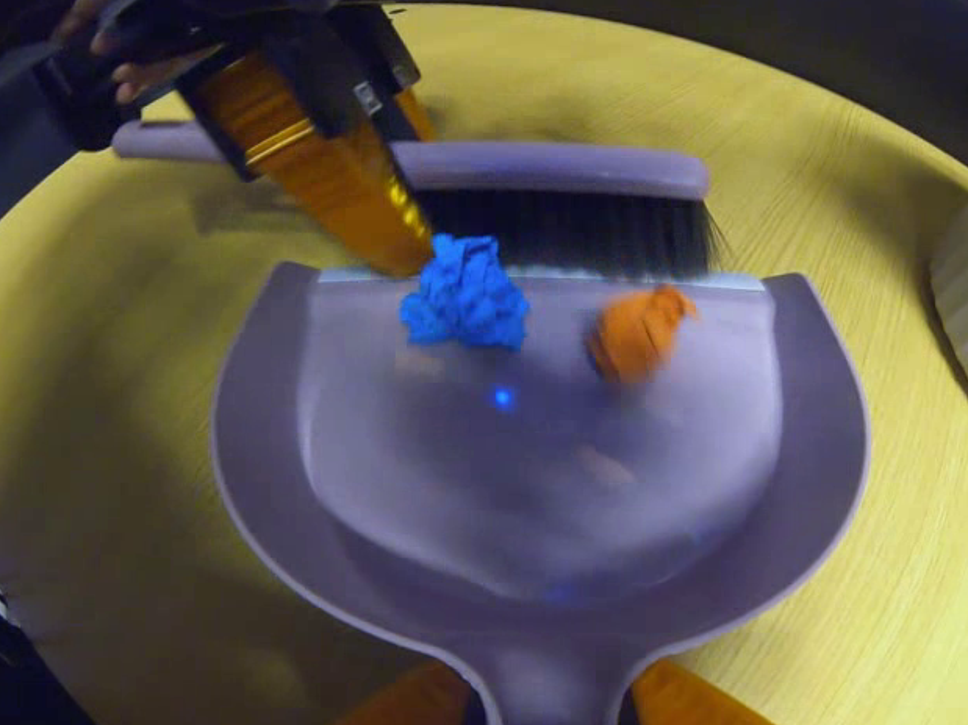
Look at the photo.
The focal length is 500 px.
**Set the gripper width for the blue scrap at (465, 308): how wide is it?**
1.6 inches

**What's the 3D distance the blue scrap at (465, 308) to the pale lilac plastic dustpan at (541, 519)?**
3.5 inches

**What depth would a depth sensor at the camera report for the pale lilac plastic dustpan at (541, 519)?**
6.6 inches

